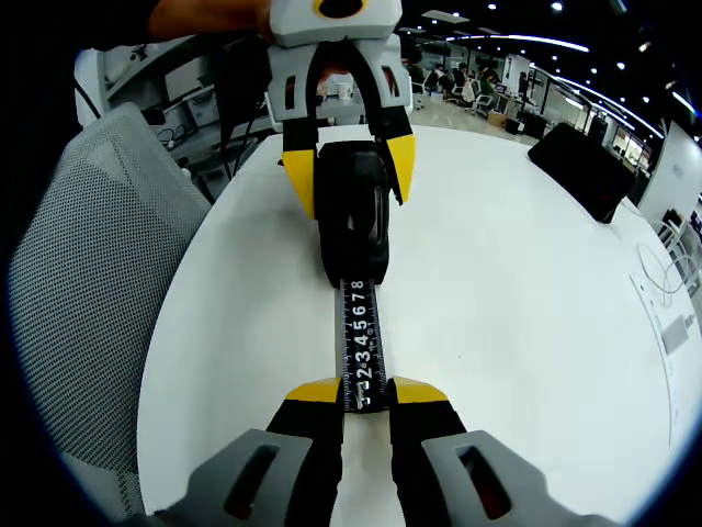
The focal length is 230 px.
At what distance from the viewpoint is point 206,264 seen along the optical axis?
18.3 cm

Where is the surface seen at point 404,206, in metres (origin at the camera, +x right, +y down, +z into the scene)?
(0.044, -0.063, 0.225)

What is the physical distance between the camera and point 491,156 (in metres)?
0.334

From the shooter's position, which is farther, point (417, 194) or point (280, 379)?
point (417, 194)

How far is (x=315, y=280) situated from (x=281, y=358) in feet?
0.205

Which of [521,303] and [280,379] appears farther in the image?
[521,303]

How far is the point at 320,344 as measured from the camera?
13.8cm

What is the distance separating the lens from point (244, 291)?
6.44 inches

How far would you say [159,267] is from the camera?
0.177 metres

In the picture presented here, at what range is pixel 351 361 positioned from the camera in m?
0.124

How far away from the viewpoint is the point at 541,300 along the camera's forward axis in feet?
0.492

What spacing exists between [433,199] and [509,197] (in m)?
0.115

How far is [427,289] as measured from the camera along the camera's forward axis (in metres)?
0.162

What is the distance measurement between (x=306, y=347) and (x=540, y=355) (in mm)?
163

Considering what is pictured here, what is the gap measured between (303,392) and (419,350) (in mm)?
78

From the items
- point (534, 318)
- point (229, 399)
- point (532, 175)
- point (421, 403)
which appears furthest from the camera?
point (532, 175)

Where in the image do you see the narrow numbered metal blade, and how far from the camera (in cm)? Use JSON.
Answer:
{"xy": [359, 342], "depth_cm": 13.1}

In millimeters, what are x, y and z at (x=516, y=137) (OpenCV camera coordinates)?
(2644, -2238, 2824)
